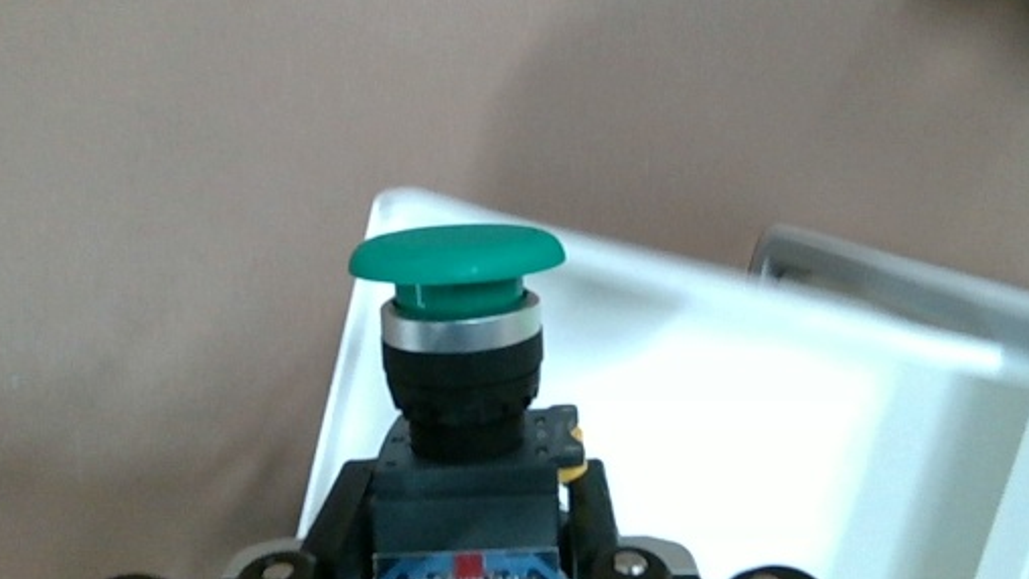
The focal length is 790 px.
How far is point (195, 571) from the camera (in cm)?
30.9
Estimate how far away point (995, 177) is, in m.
0.320
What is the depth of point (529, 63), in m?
0.297
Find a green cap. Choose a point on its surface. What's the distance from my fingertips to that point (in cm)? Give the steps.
Where the fingertips would meet: pixel (472, 499), depth ≈ 16.4 cm
Green cap: pixel (452, 272), depth ≈ 13.2 cm
Forward = object depth − fingertip depth = 13.2 − 16.4 = -3.2 cm
Right of the fingertips ≈ -0.1 cm
Down from the fingertips ≈ -5.0 cm
Straight-line distance = √(forward² + right² + down²) = √((-3.2)² + (-0.1)² + (-5.0)²) = 5.9 cm
